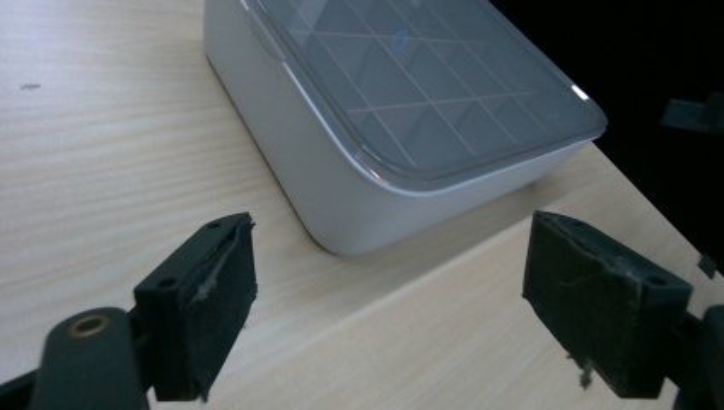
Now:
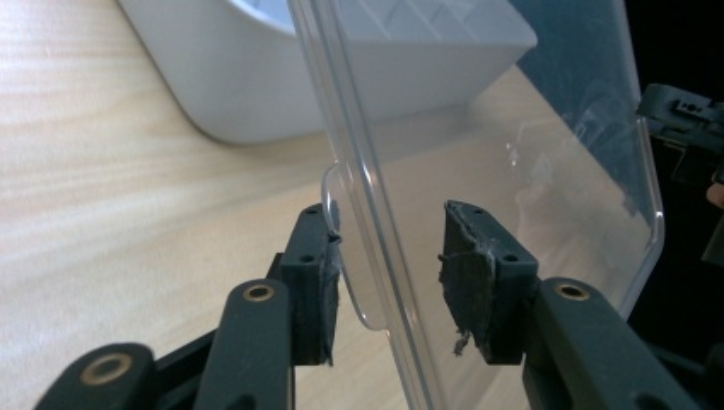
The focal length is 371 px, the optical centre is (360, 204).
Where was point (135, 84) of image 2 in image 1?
[274, 212]
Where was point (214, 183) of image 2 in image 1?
[339, 295]
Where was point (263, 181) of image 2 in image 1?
[374, 288]
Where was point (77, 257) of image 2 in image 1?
[257, 373]
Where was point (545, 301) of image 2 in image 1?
on the gripper
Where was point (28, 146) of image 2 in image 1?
hidden
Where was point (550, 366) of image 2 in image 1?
on the gripper
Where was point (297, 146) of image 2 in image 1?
[396, 248]
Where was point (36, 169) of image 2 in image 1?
hidden
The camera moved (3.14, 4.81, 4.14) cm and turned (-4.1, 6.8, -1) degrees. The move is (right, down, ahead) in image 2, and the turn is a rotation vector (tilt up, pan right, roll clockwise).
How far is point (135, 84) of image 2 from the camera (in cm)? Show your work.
Match in image 1: (274, 212)
Lens distortion: small
With the camera's turn undone = (274, 212) rotated by (4.1, -6.8, 1) degrees = (226, 183)
Parallax in y = 183 - 84 = 99 px
Pixels from centre = 183 - 204 = -21 px
Depth = (focal length * move down - pixels from centre * move ahead) / parallax = (371 * 4.81 - (-21) * 4.14) / 99 = (1784.51 - (-86.94)) / 99 = 1871.45 / 99 = 18.9 cm
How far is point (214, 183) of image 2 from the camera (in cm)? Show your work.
Match in image 1: (339, 295)
Lens distortion: small
With the camera's turn undone = (339, 295) rotated by (4.1, -6.8, 1) degrees = (294, 268)
Parallax in y = 268 - 183 = 85 px
Pixels from centre = 268 - 204 = 64 px
Depth = (focal length * move down - pixels from centre * move ahead) / parallax = (371 * 4.81 - 64 * 4.14) / 85 = (1784.51 - 264.96) / 85 = 1519.55 / 85 = 17.9 cm
